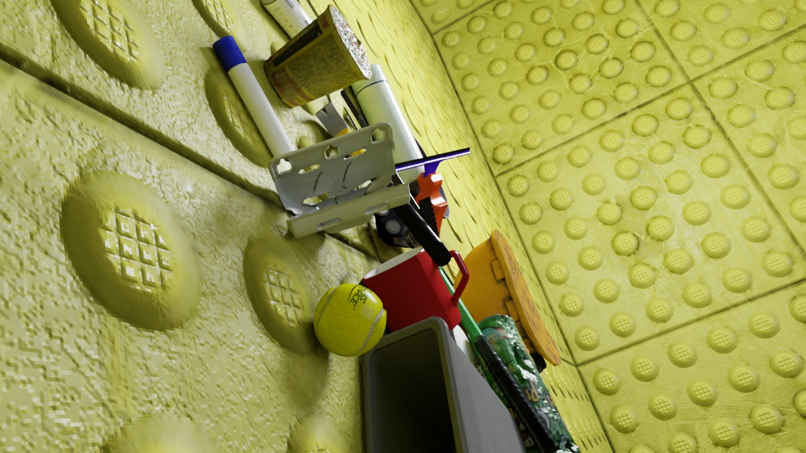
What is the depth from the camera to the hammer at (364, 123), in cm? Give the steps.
Edge pixels: (350, 87), (442, 219)
Actual size parallel to the image plane: about 22.1 cm
Size in pixels = sqrt((442 - 350)^2 + (219 - 87)^2) = 161 px
Focal length: about 580 px
Distance from the camera = focal length * actual size / size in pixels = 580 * 22.1 / 161 = 79.6 cm
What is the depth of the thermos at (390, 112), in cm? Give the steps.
Edge pixels: (365, 80), (414, 181)
Actual size parallel to the image plane: about 20.4 cm
Size in pixels = sqrt((414 - 365)^2 + (181 - 80)^2) = 112 px
Distance from the camera = focal length * actual size / size in pixels = 580 * 20.4 / 112 = 105.6 cm
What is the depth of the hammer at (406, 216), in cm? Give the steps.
Edge pixels: (324, 106), (443, 265)
Actual size parallel to the image plane: about 24.3 cm
Size in pixels = sqrt((443 - 324)^2 + (265 - 106)^2) = 199 px
Distance from the camera = focal length * actual size / size in pixels = 580 * 24.3 / 199 = 70.8 cm
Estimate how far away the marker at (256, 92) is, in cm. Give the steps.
Edge pixels: (220, 38), (285, 153)
Actual size parallel to the image plane: about 13.8 cm
Size in pixels = sqrt((285 - 220)^2 + (153 - 38)^2) = 132 px
Distance from the camera = focal length * actual size / size in pixels = 580 * 13.8 / 132 = 60.6 cm
